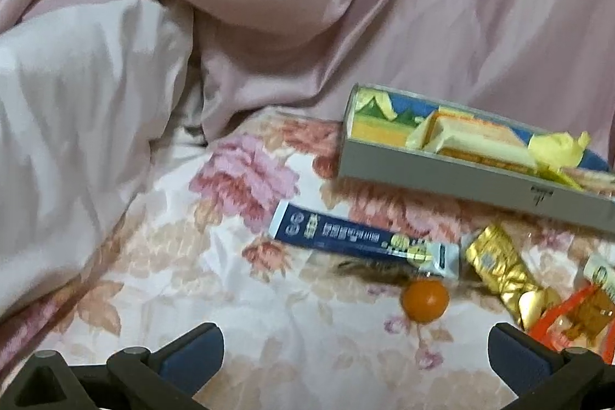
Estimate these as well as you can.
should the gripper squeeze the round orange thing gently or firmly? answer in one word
gently
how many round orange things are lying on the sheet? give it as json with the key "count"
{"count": 1}
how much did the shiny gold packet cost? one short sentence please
i can't tell its price from a photo.
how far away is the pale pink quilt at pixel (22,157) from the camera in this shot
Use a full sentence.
Measured from the camera, the pale pink quilt at pixel (22,157) is 174 mm away.
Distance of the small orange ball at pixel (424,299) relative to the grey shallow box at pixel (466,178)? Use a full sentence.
Taking depth into account, the grey shallow box at pixel (466,178) and the small orange ball at pixel (424,299) are 110 mm apart.
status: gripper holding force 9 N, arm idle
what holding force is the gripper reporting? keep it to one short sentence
the gripper is reporting a holding force of 9 N.
